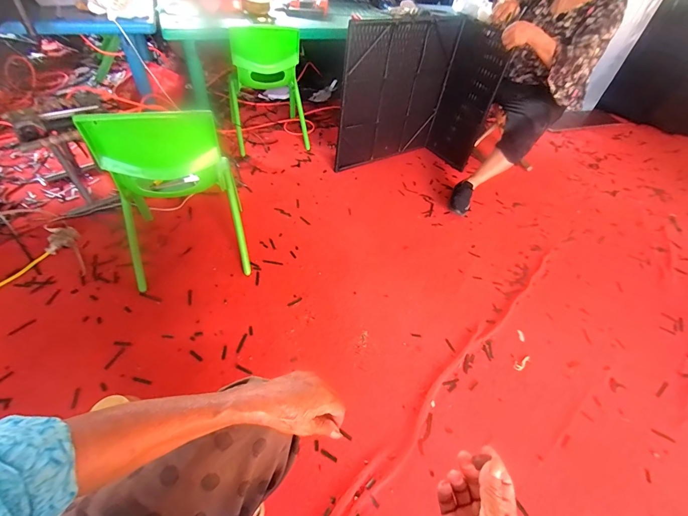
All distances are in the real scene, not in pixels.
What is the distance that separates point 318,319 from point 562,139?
2114 millimetres

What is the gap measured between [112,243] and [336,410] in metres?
1.108

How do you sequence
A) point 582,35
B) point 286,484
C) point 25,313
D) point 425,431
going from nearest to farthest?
point 286,484 → point 425,431 → point 25,313 → point 582,35

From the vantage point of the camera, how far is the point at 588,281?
49.28 inches

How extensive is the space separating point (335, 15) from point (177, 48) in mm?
1062

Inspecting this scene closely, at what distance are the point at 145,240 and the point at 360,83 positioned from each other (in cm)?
103.3

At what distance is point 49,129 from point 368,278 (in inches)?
47.87

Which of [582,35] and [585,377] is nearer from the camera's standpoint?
[585,377]

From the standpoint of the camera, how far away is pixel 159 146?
83.8cm

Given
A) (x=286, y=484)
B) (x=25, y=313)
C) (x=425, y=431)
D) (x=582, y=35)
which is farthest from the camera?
(x=582, y=35)

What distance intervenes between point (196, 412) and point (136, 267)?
36.57 inches

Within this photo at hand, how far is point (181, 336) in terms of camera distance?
96.4cm

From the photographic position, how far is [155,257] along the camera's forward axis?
3.757 feet

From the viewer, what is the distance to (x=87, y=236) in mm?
1179

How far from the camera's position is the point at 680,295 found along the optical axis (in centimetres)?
123.8

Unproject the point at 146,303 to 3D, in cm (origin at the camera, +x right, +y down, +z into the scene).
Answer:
(-60.6, 14.2, 102.4)

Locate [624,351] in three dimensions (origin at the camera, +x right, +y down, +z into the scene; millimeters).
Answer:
(889, 297, 1052)

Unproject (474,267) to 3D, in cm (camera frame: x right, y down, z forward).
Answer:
(50.0, 3.6, 126.9)

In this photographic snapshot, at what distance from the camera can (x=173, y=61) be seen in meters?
2.251

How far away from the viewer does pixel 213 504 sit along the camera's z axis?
1.213 ft

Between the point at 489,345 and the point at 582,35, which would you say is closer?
the point at 489,345

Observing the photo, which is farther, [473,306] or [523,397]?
[473,306]

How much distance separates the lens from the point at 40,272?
3.515ft
